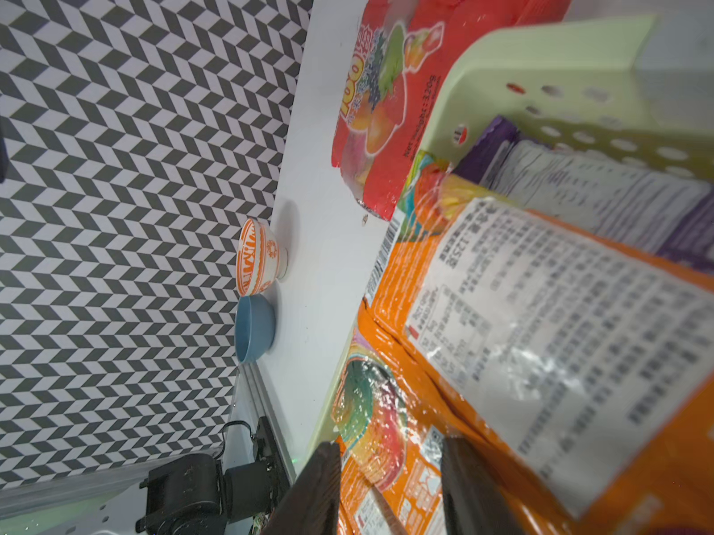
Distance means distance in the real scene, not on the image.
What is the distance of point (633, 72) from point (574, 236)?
3.8 centimetres

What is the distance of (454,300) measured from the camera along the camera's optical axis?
0.10 meters

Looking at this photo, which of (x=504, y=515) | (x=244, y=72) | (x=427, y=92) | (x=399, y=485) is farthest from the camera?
(x=244, y=72)

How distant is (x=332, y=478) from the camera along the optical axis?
0.08 m

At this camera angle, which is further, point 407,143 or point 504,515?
point 407,143

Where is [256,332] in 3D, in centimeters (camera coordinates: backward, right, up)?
(-46.1, -15.4, -9.5)

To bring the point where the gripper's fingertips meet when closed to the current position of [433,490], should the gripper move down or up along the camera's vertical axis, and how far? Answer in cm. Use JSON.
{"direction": "down", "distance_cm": 2.0}

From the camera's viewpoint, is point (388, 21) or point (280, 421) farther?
point (280, 421)

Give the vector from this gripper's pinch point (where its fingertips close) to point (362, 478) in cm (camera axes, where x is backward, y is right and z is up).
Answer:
(-4.2, -0.4, -3.7)

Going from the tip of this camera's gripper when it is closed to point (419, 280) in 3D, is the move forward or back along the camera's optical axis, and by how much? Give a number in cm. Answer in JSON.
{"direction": "forward", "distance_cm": 2.0}

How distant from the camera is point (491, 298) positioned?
3.47 inches

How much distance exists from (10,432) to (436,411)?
77.3 cm

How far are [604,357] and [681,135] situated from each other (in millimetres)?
60

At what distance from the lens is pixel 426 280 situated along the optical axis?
0.361ft

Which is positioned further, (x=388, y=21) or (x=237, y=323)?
(x=237, y=323)

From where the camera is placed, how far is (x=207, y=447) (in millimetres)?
762

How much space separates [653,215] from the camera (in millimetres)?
85

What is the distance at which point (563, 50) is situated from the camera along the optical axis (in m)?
0.08

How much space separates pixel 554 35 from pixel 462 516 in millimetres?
120

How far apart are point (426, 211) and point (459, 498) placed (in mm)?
87

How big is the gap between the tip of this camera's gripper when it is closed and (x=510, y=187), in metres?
0.11

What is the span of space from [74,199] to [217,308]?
0.28 m

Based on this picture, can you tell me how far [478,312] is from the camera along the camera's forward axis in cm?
9.1

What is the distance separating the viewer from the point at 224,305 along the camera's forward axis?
0.63 meters

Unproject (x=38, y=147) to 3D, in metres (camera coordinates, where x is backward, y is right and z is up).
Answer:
(-0.407, -0.419, 0.147)

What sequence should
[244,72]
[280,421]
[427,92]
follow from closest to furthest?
1. [427,92]
2. [280,421]
3. [244,72]

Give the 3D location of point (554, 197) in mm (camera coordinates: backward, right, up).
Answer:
(-111, 74, 24)
